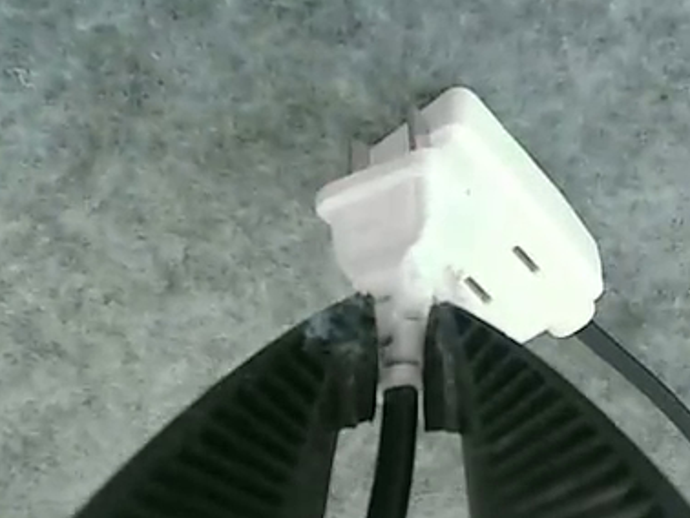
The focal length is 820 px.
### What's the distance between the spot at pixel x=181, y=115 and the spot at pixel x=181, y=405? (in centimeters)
7.9cm

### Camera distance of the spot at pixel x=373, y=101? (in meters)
0.165m

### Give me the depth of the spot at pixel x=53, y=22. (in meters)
0.169m

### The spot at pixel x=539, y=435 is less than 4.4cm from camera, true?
Nope

